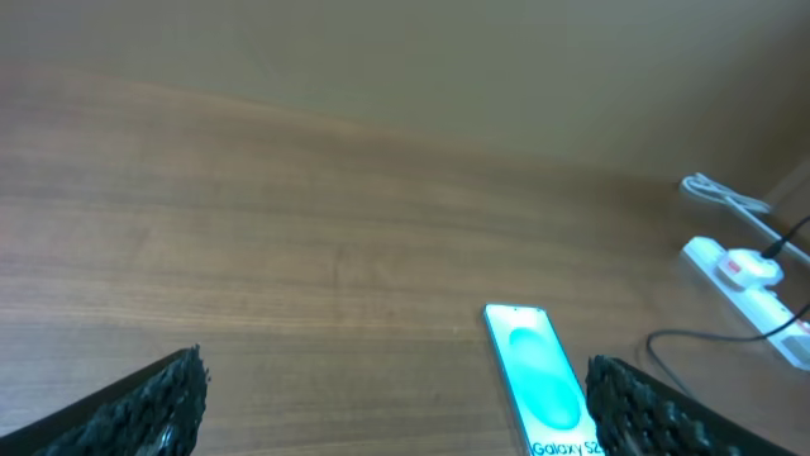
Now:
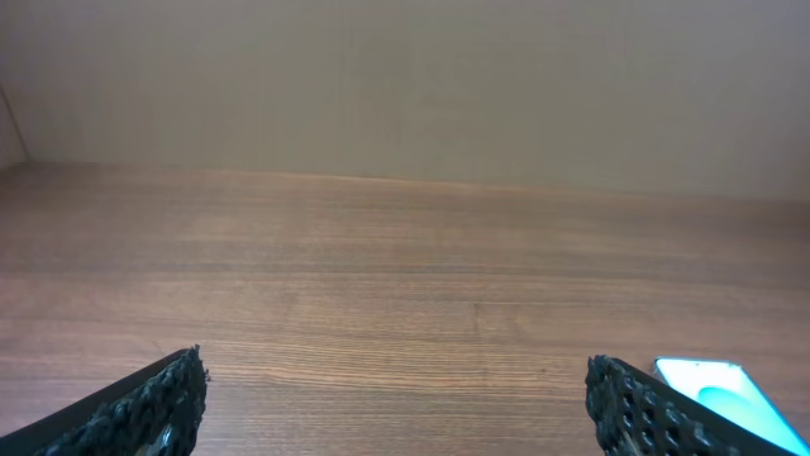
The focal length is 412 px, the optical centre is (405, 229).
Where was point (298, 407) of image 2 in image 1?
[142, 349]
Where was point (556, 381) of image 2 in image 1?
[401, 324]
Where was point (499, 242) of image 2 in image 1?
[370, 188]
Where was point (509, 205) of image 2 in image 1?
[386, 151]
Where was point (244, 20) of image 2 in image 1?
out of view
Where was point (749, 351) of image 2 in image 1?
[555, 299]
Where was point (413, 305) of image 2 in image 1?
[276, 248]
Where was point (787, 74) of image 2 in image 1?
[632, 64]
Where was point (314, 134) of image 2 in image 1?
[179, 44]
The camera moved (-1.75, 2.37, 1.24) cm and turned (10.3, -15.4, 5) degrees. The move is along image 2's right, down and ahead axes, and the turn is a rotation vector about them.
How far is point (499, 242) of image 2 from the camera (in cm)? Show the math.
Same point in image 1: (370, 188)
Lens distortion: small
Without the rotation = (370, 188) rotated by (-10.3, 15.4, -5) degrees = (482, 261)
Shift in y = 261 - 242 = 19 px
Pixels from centre = 261 - 229 = 32 px
Depth = (focal length * move down - pixels from centre * move ahead) / shift = (412 * 2.37 - 32 * 1.24) / 19 = (976.44 - 39.68) / 19 = 936.76 / 19 = 49.3 cm
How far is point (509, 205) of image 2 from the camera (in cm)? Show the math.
Same point in image 1: (386, 151)
Lens distortion: small
Without the rotation = (386, 151) rotated by (-10.3, 15.4, -5) degrees = (494, 222)
Shift in y = 222 - 205 = 17 px
Pixels from centre = 222 - 229 = -7 px
Depth = (focal length * move down - pixels from centre * move ahead) / shift = (412 * 2.37 - (-7) * 1.24) / 17 = (976.44 - (-8.68)) / 17 = 985.12 / 17 = 57.9 cm
